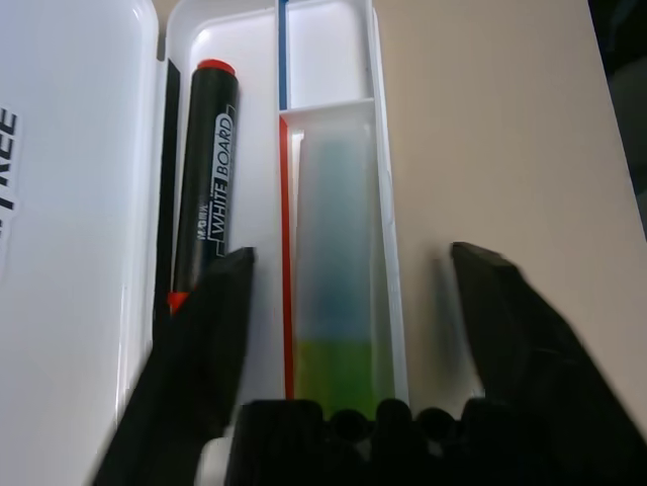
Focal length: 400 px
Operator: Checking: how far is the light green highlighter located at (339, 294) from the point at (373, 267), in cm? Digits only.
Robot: 1.5
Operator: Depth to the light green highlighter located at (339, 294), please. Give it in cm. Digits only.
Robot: 13.6
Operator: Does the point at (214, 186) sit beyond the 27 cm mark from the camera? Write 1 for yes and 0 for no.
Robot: 0
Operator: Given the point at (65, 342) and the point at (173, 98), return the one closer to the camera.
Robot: point at (65, 342)
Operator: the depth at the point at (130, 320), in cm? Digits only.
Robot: 13.7
